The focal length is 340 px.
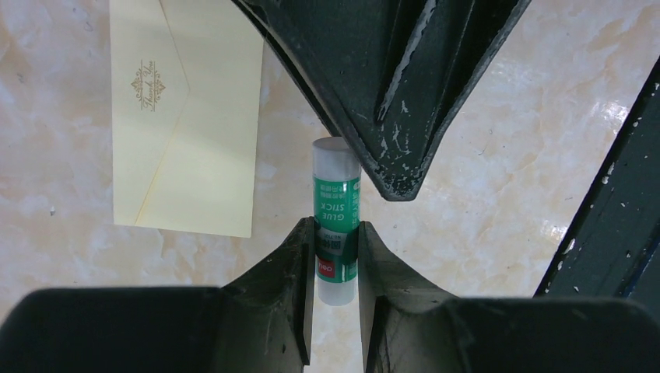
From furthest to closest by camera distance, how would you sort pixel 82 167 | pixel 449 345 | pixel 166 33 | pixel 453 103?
pixel 82 167
pixel 166 33
pixel 453 103
pixel 449 345

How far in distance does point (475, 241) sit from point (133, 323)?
0.911 ft

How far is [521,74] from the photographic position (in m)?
0.25

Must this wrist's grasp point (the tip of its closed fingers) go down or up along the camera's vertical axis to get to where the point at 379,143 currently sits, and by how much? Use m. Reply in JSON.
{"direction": "up", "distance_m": 0.032}

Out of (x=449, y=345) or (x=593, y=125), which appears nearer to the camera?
(x=449, y=345)

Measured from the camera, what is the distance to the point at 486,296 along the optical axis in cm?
28.1

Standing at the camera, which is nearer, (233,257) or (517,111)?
(517,111)

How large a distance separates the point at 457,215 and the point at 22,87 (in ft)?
1.14

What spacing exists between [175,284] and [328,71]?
260mm

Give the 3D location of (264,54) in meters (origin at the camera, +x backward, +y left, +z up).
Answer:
(-0.243, 0.052, 0.096)

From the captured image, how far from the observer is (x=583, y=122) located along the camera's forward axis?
0.25 metres

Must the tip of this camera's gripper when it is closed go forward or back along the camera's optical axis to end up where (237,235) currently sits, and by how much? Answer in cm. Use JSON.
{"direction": "forward", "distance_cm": 12.1}

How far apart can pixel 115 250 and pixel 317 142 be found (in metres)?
0.24

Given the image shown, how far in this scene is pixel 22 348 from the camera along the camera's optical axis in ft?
0.10

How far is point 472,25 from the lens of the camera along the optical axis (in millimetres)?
89

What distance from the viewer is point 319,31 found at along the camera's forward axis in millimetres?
82

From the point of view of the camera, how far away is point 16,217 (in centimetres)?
26.9

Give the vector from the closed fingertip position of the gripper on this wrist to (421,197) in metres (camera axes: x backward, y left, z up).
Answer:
(-0.116, -0.068, 0.010)

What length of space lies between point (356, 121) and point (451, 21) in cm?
3.7

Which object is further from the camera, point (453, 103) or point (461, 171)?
point (461, 171)

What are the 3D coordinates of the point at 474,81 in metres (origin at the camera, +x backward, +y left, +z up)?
(-0.095, -0.039, 0.030)

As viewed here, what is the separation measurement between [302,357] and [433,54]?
0.312ft

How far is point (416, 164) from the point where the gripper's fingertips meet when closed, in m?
0.05

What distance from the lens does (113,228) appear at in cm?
27.1

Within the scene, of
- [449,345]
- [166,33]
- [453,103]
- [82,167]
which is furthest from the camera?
[82,167]

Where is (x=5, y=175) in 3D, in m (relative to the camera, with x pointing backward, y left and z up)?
(-0.262, 0.259, 0.009)

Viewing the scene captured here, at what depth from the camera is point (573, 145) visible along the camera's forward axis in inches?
10.14
